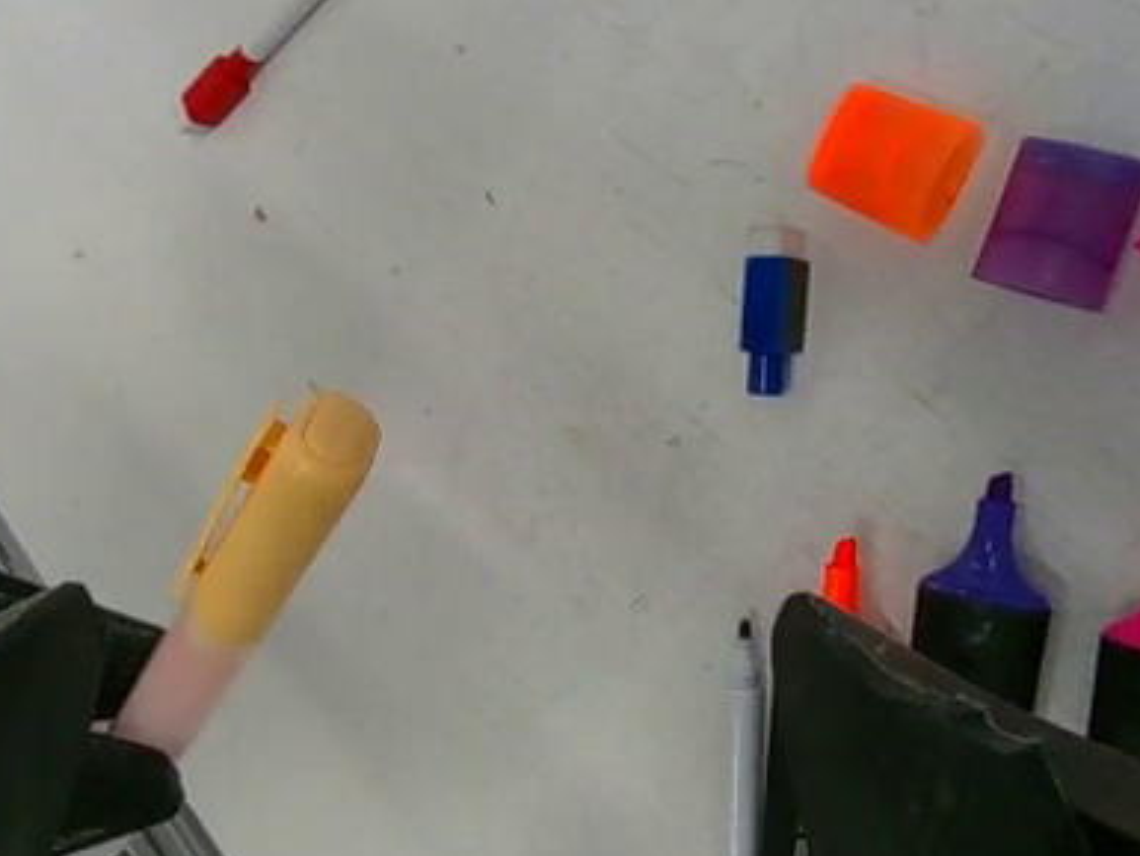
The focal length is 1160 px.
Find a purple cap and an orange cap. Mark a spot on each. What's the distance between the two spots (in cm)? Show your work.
Purple cap: at (1070, 196), depth ≈ 22.9 cm
Orange cap: at (892, 158), depth ≈ 25.4 cm
Difference across the image ≈ 3.1 cm
Depth difference = 25.4 − 22.9 = 2.5 cm
Distance = √(difference across the image² + depth difference²) = √(3.1² + 2.5²) = 4.0 cm
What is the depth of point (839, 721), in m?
0.12
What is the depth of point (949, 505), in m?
0.26
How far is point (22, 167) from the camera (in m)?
0.52
